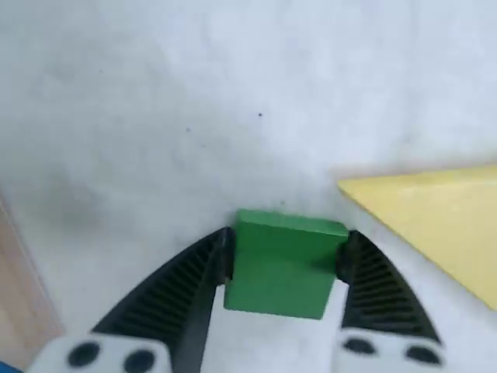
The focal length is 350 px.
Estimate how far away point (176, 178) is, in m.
0.11
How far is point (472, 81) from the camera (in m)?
0.09
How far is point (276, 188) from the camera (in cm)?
10.9
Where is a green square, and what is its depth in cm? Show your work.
Pixel: (286, 264)
Endpoints: (234, 259), (335, 271)
Span in the image = sqrt((335 - 234)^2 + (271 - 259)^2) = 102 px
Real span: about 3.3 cm
Depth = focal length * real span / span in the image = 350 * 3.3 / 102 = 11.3 cm
